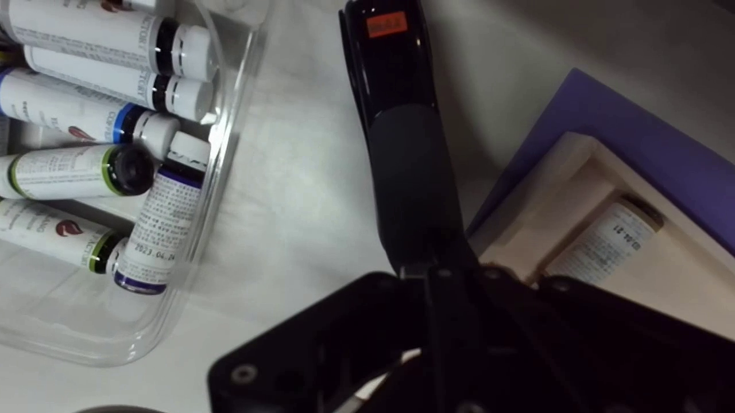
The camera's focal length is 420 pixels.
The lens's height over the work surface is 9 in.
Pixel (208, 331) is 0 in above the work surface.
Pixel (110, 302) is 1 in above the work surface.
